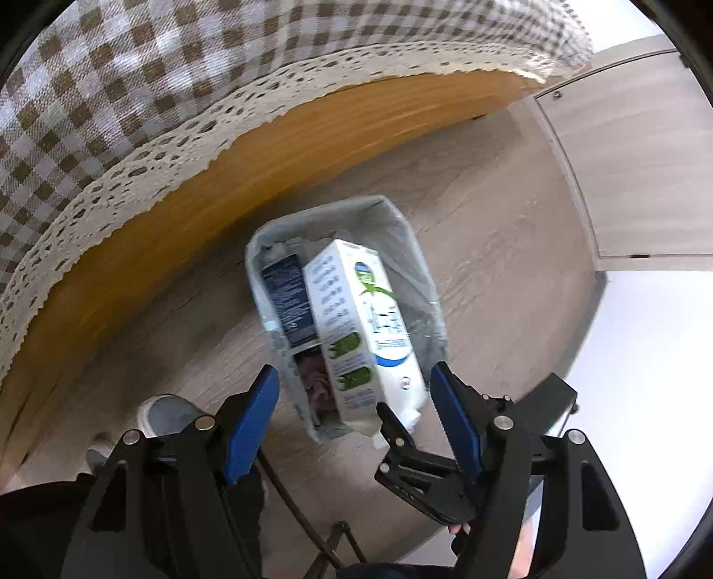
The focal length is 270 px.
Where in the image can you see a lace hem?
[191, 136]

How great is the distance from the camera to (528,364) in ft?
2.317

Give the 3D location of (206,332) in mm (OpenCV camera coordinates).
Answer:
(-245, 56, 410)

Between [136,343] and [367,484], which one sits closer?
[136,343]

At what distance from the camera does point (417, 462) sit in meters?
0.171

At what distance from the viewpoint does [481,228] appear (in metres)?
0.606

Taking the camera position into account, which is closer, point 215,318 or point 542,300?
point 215,318

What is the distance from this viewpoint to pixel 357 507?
514 millimetres

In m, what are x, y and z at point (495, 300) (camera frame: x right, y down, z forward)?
(0.358, 0.004, 0.627)

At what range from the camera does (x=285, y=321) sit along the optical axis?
0.320 m

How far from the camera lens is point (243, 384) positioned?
43.7 centimetres

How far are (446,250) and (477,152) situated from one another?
31.7 centimetres

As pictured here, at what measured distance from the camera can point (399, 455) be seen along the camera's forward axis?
0.177 m

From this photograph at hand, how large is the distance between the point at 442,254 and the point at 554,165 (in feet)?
2.720

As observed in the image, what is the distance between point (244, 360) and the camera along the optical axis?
43.6 cm

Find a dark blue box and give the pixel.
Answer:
[287,303]

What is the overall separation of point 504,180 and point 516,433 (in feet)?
2.621

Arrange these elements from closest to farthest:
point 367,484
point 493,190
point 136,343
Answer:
point 136,343, point 367,484, point 493,190

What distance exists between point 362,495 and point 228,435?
612 millimetres
